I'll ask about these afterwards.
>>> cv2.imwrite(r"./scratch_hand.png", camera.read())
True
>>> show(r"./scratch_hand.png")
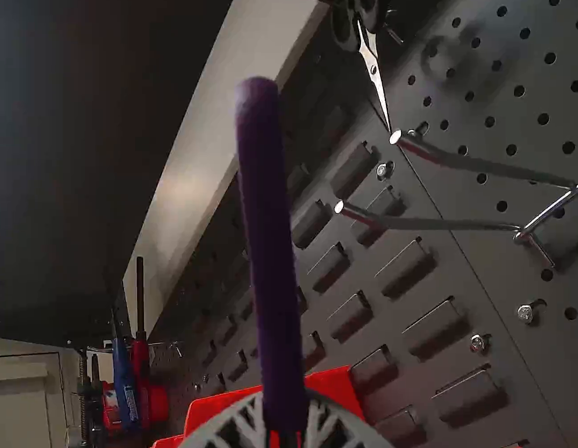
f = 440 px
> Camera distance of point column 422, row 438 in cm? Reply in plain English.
Maybe 29.4 cm.
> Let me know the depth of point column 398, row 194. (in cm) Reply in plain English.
It's about 33.6 cm away.
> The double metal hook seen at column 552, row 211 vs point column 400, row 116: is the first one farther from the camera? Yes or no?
no
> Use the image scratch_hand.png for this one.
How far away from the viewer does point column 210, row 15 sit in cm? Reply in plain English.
Point column 210, row 15 sits about 58.7 cm away.
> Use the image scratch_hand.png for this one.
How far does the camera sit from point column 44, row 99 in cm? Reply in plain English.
It's 58.3 cm away.
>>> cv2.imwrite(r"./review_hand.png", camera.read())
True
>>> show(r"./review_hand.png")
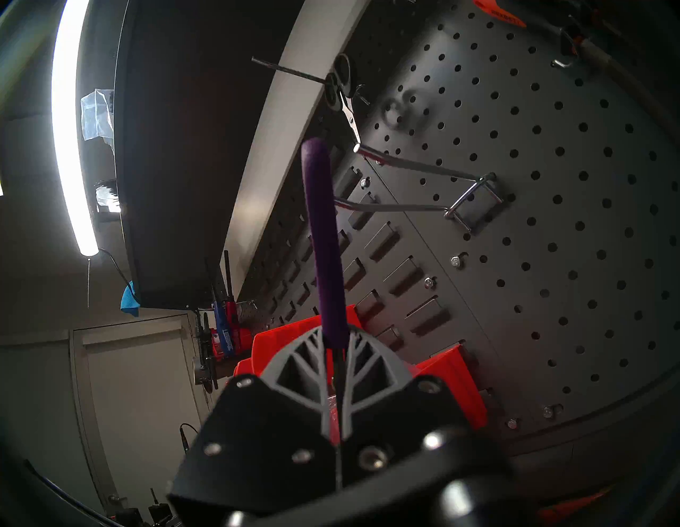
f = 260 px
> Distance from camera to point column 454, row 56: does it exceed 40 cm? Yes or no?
no
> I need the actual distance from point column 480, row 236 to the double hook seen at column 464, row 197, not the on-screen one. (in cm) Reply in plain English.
Just about 3.8 cm.
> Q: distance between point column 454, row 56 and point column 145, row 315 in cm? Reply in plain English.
Straight line: 289.5 cm.
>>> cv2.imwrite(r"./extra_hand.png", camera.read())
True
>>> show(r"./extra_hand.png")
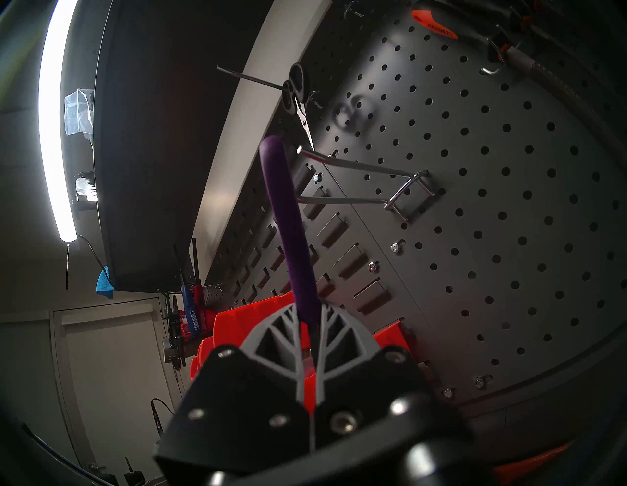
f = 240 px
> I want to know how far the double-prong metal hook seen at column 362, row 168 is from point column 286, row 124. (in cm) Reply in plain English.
28.0 cm or so.
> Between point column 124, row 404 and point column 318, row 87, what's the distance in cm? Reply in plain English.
That's roughly 263.4 cm.
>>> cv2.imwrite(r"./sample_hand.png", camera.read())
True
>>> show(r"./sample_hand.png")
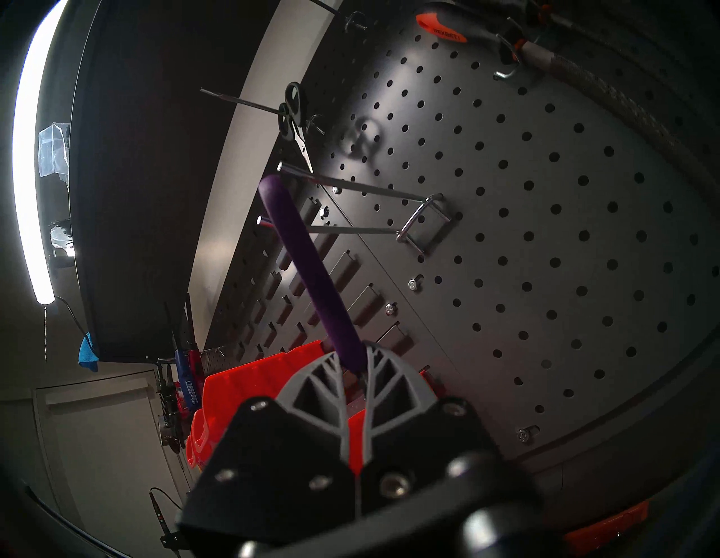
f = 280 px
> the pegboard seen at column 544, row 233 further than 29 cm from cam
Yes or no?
no
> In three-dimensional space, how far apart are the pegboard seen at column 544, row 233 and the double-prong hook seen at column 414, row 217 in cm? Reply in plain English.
About 9.9 cm apart.
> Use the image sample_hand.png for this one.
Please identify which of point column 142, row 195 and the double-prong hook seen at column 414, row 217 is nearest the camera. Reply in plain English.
The closer one is the double-prong hook seen at column 414, row 217.
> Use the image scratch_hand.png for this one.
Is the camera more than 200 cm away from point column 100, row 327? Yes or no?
no
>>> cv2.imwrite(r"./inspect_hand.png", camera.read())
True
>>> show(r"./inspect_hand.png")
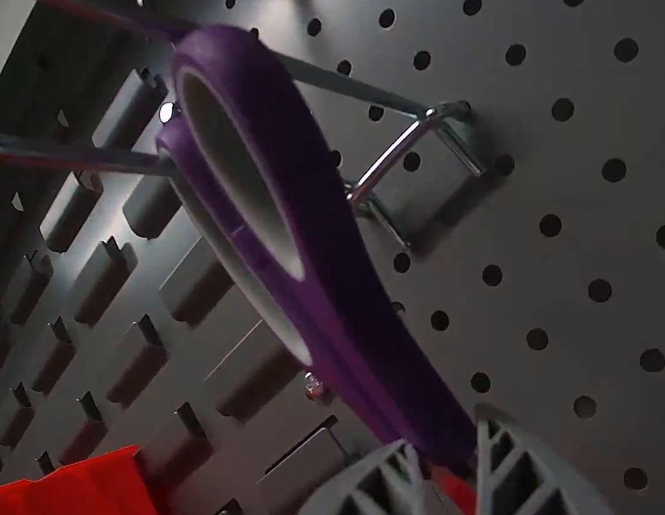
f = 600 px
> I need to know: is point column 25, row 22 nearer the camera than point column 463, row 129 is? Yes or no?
no
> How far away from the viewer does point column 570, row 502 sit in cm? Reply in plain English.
The depth is 8.7 cm.
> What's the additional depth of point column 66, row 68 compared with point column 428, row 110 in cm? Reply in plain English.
17.7 cm farther.
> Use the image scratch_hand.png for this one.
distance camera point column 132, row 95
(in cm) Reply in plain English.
Its depth is about 63.6 cm.
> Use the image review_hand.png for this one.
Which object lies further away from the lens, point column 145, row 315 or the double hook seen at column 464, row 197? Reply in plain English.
Point column 145, row 315 is further.
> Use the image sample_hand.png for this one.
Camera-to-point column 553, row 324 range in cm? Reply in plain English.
Its depth is about 17.5 cm.
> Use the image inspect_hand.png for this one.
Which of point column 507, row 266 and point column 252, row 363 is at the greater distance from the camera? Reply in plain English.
Point column 252, row 363, it's more distant.
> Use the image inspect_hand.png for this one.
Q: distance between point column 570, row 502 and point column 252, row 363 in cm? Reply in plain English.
Straight line: 17.9 cm.
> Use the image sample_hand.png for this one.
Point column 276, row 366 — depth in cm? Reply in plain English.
About 29.4 cm from the camera.
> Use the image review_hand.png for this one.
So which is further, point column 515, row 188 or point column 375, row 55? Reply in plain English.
Point column 375, row 55 is deeper.
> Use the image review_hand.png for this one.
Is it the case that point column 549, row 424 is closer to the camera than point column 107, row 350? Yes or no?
yes
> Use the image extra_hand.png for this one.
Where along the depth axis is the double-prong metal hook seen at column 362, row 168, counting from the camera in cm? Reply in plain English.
About 16.9 cm from the camera.
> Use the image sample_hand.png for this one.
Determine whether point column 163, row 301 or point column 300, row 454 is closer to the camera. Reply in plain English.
Point column 300, row 454 is nearer the lens.
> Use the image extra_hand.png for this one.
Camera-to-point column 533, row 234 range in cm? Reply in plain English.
It's 15.7 cm away.
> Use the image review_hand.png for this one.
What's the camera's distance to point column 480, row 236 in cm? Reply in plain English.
Somewhere near 22.1 cm.
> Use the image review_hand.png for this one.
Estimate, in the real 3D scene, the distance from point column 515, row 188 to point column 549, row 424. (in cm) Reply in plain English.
Just about 19.9 cm.
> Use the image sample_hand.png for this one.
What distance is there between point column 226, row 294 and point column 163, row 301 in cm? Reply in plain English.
The distance is about 37.3 cm.
